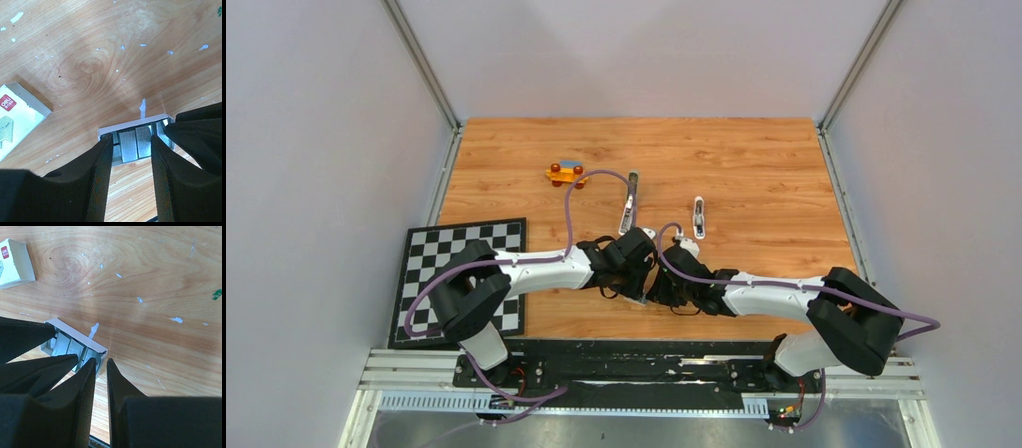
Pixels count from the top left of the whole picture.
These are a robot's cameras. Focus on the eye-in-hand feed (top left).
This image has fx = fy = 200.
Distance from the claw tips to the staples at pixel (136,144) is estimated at 0.7 centimeters.
